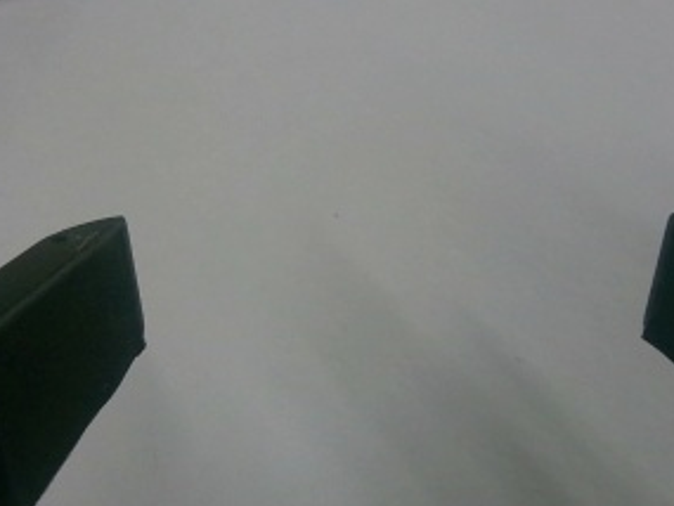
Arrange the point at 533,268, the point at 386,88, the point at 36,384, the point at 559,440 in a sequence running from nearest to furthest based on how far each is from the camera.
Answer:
the point at 36,384
the point at 559,440
the point at 533,268
the point at 386,88

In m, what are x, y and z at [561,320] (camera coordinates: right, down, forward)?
(0.062, 0.019, 0.140)

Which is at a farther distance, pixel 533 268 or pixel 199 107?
pixel 199 107

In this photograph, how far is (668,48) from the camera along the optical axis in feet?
0.616

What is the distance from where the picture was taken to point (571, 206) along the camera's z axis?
15.8 centimetres

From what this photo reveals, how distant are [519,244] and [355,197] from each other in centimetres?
5.5

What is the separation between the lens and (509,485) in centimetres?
12.2

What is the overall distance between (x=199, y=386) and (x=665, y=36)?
0.688 ft

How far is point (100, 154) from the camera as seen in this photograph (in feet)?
0.657

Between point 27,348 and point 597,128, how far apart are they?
0.575 ft

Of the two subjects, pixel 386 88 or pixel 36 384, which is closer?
pixel 36 384

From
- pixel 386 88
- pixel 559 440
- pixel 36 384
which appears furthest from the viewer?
pixel 386 88

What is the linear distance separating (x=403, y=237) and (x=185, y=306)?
2.78 inches

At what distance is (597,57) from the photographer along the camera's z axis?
19.0cm

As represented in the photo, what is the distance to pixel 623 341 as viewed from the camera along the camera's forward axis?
0.134 m

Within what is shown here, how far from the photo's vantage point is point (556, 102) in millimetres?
181

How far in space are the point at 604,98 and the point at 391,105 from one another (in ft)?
0.250

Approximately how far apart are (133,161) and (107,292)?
0.424 ft

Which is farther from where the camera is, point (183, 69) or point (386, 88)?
point (183, 69)

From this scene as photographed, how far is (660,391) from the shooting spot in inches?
4.99

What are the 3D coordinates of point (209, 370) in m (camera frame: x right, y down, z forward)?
(-0.036, 0.033, 0.149)

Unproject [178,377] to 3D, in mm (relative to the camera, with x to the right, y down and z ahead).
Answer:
(-45, 35, 149)

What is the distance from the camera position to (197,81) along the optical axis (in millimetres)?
215
